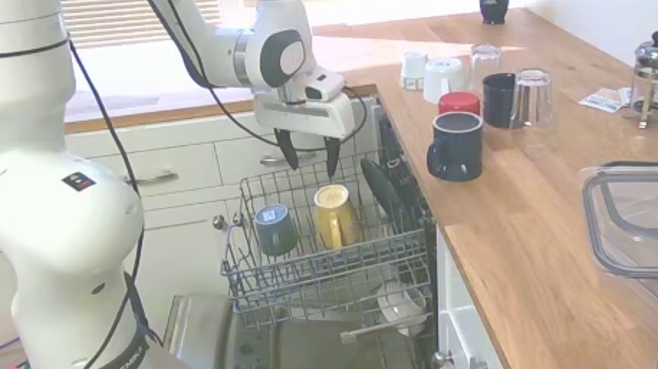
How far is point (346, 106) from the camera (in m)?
0.99
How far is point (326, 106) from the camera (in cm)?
96.6
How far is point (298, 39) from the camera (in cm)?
89.8
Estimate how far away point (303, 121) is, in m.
1.02
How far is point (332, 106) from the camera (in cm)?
96.2
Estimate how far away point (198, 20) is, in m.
0.86
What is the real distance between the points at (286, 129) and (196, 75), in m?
0.23
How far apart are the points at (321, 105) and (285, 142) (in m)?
0.15
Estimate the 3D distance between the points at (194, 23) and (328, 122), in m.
0.28
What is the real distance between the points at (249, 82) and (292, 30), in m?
0.11
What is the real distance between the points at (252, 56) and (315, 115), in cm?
19.2
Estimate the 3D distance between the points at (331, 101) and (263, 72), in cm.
15.1
